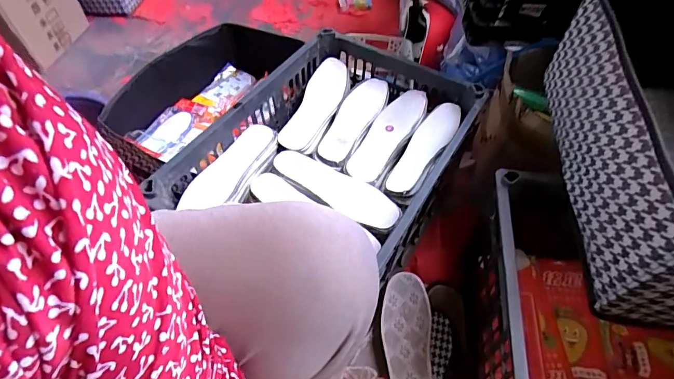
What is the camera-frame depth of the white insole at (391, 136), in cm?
71.4
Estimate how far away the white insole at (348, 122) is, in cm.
73.1
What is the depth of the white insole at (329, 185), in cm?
64.7
